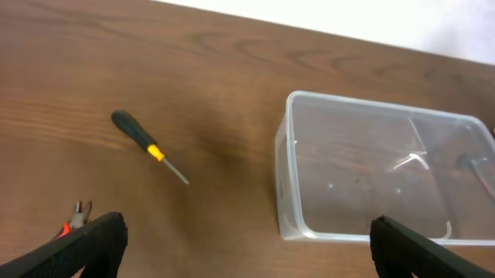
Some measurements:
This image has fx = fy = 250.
(1) So is the black-and-yellow screwdriver at (148, 145) left of the fingers, or right of them?
Solution: left
(2) How far past the fingertips, in the pointing direction, is the black-and-yellow screwdriver at (148, 145)?
Solution: 23.8 cm
